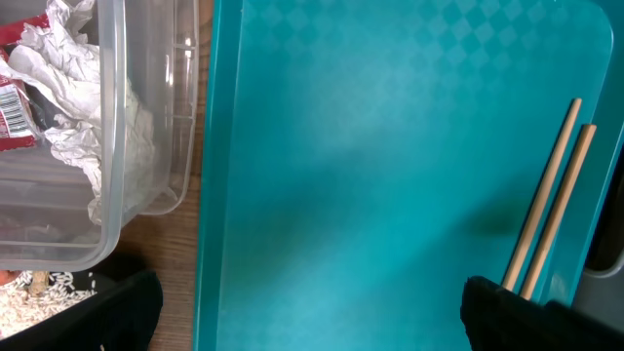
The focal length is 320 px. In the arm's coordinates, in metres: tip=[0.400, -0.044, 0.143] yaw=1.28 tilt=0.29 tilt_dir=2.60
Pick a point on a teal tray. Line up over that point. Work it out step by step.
Teal tray: pixel (388, 102)
Spot straight below the gripper: (297, 186)
Error right in the picture ≈ 0.066 m
Error up in the picture ≈ 0.063 m
Picture right, in the arm's axes = (cos(yaw), sin(yaw)) = (cos(1.28), sin(1.28)) = (0.287, 0.958)
Picture up, in the arm's axes = (-sin(yaw), cos(yaw)) = (-0.958, 0.287)
Move = error right × picture right + error up × picture up = 0.066 × (0.287, 0.958) + 0.063 × (-0.958, 0.287) = (-0.041, 0.081) m
Goal = tip + move = (0.400, -0.044) + (-0.041, 0.081) = (0.359, 0.037) m
Distance to move = √((-0.041)² + 0.081²) = 0.091 m
Lined up to begin with (within 0.02 m)? 0.091 ≥ 0.02, so no
